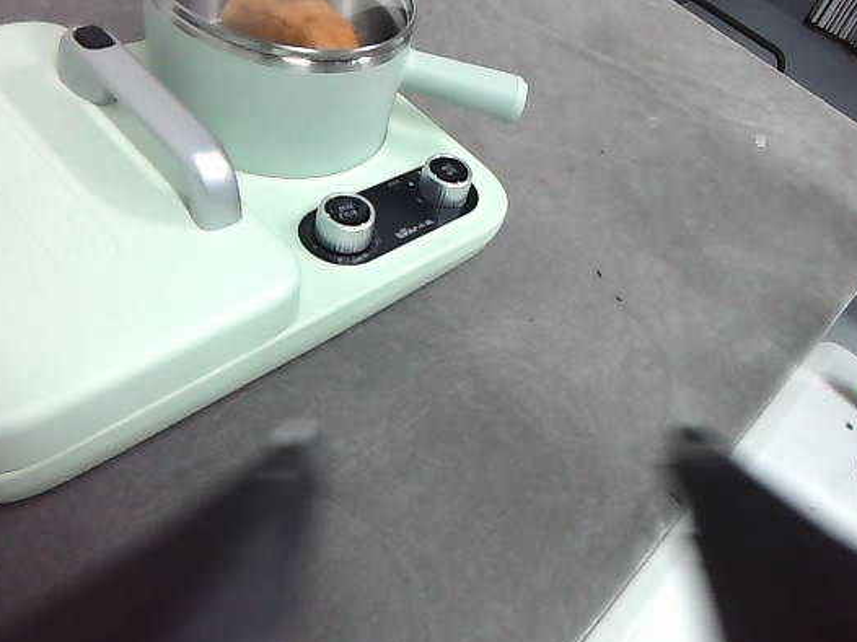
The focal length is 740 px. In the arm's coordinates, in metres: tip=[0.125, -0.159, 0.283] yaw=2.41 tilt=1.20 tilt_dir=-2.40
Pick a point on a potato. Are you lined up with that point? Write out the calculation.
Potato: pixel (289, 20)
Where the gripper would land if lowered straight down: below the picture
Error right in the picture ≈ -0.099 m
Error up in the picture ≈ 0.345 m
Picture right, in the arm's axes = (cos(yaw), sin(yaw)) = (cos(2.41), sin(2.41)) = (-0.744, 0.668)
Picture up, in the arm's axes = (-sin(yaw), cos(yaw)) = (-0.668, -0.744)
Move = error right × picture right + error up × picture up = -0.099 × (-0.744, 0.668) + 0.345 × (-0.668, -0.744) = (-0.157, -0.323) m
Goal = tip + move = (0.125, -0.159) + (-0.157, -0.323) = (-0.032, -0.482) m
Distance to move = √((-0.157)² + (-0.323)²) = 0.359 m
Lined up (within 0.02 m)? 0.359 ≥ 0.02, so no
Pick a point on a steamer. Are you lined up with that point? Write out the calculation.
Steamer: pixel (282, 103)
Where the gripper would land if lowered straight down: below the picture
Error right in the picture ≈ -0.092 m
Error up in the picture ≈ 0.302 m
Picture right, in the arm's axes = (cos(yaw), sin(yaw)) = (cos(2.41), sin(2.41)) = (-0.744, 0.668)
Picture up, in the arm's axes = (-sin(yaw), cos(yaw)) = (-0.668, -0.744)
Move = error right × picture right + error up × picture up = -0.092 × (-0.744, 0.668) + 0.302 × (-0.668, -0.744) = (-0.133, -0.286) m
Goal = tip + move = (0.125, -0.159) + (-0.133, -0.286) = (-0.008, -0.445) m
Distance to move = √((-0.133)² + (-0.286)²) = 0.315 m
Lined up (within 0.02 m)? 0.315 ≥ 0.02, so no
